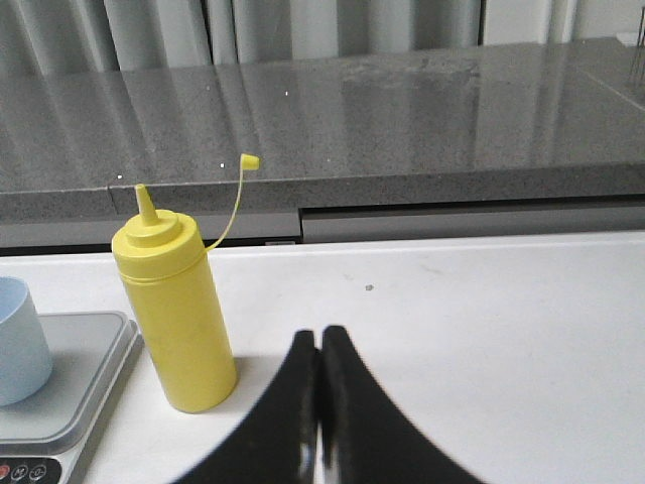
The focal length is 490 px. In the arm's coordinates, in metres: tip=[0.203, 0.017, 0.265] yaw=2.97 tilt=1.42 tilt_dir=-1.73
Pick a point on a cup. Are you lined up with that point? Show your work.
Cup: at (25, 357)
Going straight down, the gripper lands: below the picture
Error right in the picture ≈ -0.251 m
Error up in the picture ≈ 0.200 m
Picture right, in the arm's axes = (cos(yaw), sin(yaw)) = (cos(2.97), sin(2.97)) = (-0.985, 0.171)
Picture up, in the arm's axes = (-sin(yaw), cos(yaw)) = (-0.171, -0.985)
Move = error right × picture right + error up × picture up = -0.251 × (-0.985, 0.171) + 0.200 × (-0.171, -0.985) = (0.213, -0.240) m
New position = tip + move = (0.203, 0.017) + (0.213, -0.240) = (0.416, -0.223) m
Length of the move = √(0.213² + (-0.240)²) = 0.321 m
Lined up (within 0.02 m)? 0.321 ≥ 0.02, so no
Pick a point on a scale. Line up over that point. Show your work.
Scale: at (50, 431)
Going straight down, the gripper lands: below the picture
Error right in the picture ≈ -0.231 m
Error up in the picture ≈ 0.166 m
Picture right, in the arm's axes = (cos(yaw), sin(yaw)) = (cos(2.97), sin(2.97)) = (-0.985, 0.171)
Picture up, in the arm's axes = (-sin(yaw), cos(yaw)) = (-0.171, -0.985)
Move = error right × picture right + error up × picture up = -0.231 × (-0.985, 0.171) + 0.166 × (-0.171, -0.985) = (0.199, -0.203) m
New position = tip + move = (0.203, 0.017) + (0.199, -0.203) = (0.402, -0.186) m
Length of the move = √(0.199² + (-0.203)²) = 0.284 m
Lined up to begin with (within 0.02 m)? 0.284 ≥ 0.02, so no
